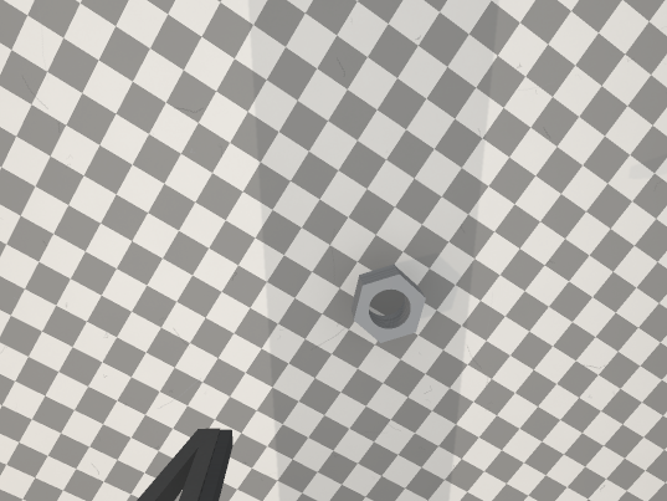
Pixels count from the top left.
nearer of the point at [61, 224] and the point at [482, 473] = The point at [61, 224]
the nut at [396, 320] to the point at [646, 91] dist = 13.0cm
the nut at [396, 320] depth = 21.0cm
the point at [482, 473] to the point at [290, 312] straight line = 12.1cm
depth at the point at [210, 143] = 19.5cm
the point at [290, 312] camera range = 21.5cm
